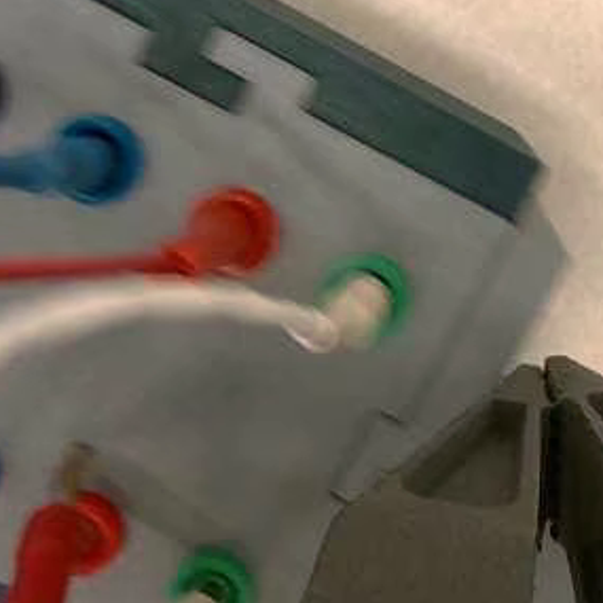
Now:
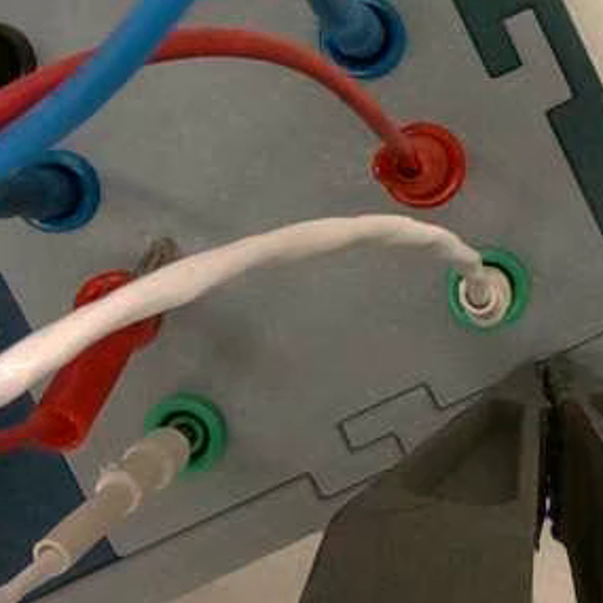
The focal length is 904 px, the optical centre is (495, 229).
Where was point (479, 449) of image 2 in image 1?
on the gripper
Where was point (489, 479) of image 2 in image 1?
on the gripper
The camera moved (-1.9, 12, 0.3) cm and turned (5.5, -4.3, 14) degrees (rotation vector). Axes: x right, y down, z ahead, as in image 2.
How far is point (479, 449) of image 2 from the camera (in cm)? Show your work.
Match in image 1: it moves with the camera, so can't triangulate
Estimated depth ≈ 10.1 cm
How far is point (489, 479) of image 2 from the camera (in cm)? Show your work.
Match in image 1: it moves with the camera, so can't triangulate
Estimated depth ≈ 9.3 cm
